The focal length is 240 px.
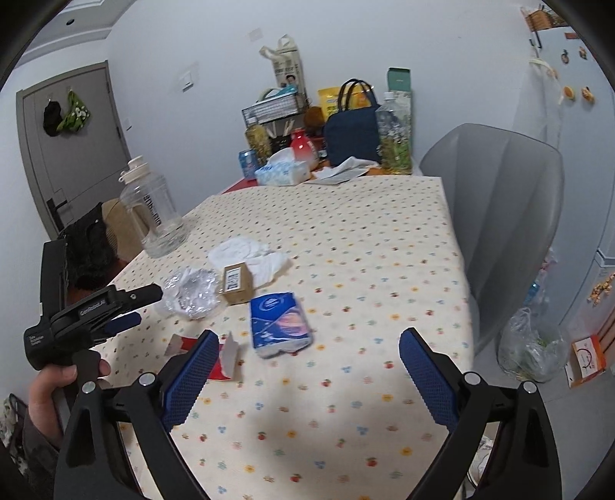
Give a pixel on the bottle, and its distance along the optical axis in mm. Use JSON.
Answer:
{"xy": [153, 215], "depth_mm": 421}

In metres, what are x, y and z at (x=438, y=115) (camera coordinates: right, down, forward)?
(0.546, -0.616, 0.730)

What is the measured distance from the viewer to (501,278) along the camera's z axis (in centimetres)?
41.6

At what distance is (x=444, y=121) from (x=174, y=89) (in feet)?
4.742

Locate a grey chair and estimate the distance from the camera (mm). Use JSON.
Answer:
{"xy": [499, 215], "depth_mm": 435}

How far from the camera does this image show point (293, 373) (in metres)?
0.200

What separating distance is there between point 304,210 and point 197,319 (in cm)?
30.2

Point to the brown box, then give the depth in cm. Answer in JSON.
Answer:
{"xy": [236, 282], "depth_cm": 27.8}

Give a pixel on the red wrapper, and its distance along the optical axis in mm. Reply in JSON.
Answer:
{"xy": [225, 370], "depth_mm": 191}

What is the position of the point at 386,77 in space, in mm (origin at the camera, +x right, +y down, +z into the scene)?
(321, -759, 702)

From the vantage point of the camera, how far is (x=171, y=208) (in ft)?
1.482

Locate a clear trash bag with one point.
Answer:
[532,350]

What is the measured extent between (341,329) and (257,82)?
45.00 inches

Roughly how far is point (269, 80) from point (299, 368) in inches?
45.09

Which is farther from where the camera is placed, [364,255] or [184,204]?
[184,204]

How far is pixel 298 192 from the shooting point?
1.899 ft

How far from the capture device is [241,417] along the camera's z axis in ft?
0.554

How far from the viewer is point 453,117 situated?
2.319ft

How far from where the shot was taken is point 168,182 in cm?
136.9

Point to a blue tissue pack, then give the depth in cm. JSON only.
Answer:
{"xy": [278, 323], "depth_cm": 22.2}

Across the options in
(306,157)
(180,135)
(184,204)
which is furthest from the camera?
(184,204)

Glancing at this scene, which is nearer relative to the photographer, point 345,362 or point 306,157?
point 345,362

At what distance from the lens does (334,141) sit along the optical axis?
0.653 meters
